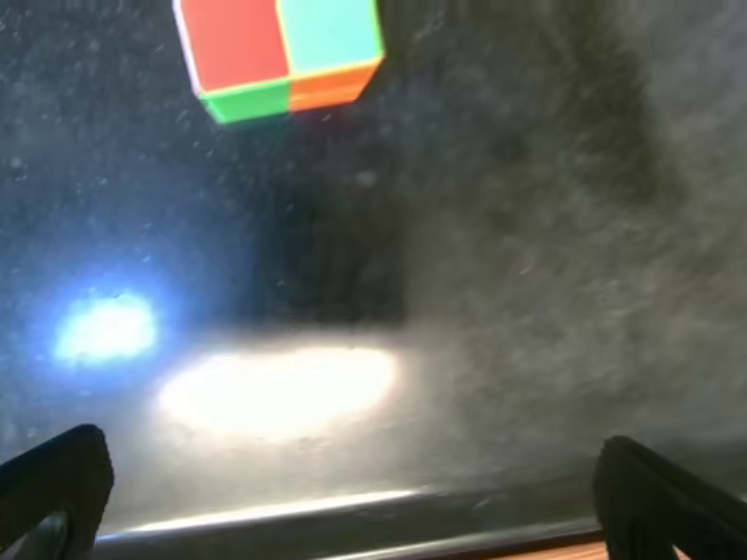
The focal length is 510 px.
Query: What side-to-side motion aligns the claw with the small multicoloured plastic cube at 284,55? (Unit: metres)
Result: Estimate: 0.019 metres left.
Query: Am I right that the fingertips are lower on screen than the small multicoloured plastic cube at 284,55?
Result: Yes.
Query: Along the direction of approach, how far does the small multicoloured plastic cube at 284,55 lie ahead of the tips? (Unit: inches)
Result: I'd say 2.7 inches.
